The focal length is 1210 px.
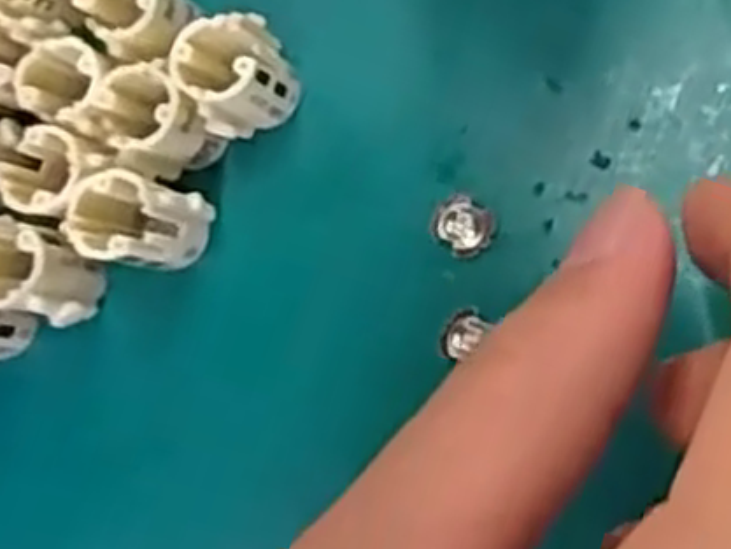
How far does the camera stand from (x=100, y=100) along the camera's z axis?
21.4 centimetres

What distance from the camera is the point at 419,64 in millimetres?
249

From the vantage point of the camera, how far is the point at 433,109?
0.244 m

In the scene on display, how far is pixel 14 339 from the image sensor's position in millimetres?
230

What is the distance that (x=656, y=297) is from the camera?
0.143m

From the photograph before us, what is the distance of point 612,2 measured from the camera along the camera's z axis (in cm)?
24.2

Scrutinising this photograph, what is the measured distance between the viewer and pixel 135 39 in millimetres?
216

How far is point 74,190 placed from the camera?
0.212 meters

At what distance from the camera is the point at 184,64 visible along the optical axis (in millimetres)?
211
